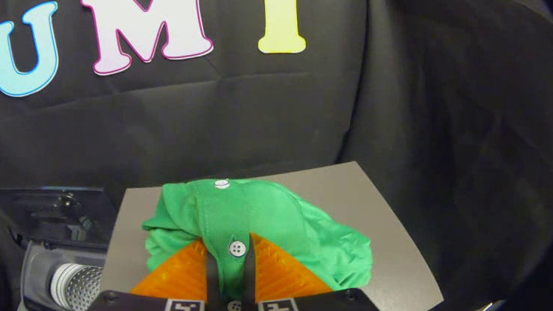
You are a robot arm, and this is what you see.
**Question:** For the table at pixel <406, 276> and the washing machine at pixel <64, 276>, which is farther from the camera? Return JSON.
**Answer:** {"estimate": "washing machine"}

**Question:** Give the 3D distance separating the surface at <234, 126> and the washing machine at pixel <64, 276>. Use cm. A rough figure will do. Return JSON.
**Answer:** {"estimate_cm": 80}

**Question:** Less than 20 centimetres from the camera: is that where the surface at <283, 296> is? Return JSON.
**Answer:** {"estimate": true}

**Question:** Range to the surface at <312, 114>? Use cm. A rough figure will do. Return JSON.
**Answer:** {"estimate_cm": 89}

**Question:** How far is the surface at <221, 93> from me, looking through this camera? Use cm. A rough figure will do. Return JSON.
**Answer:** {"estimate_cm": 72}

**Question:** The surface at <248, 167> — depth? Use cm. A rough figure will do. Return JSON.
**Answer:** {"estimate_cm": 92}

